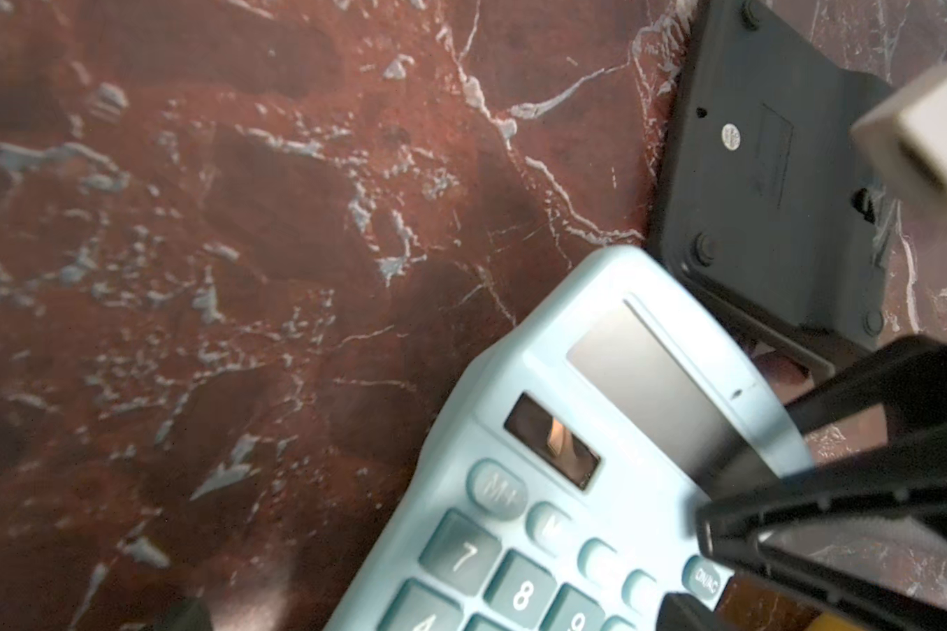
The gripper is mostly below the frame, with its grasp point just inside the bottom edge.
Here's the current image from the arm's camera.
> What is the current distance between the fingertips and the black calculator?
It measures 197 mm.
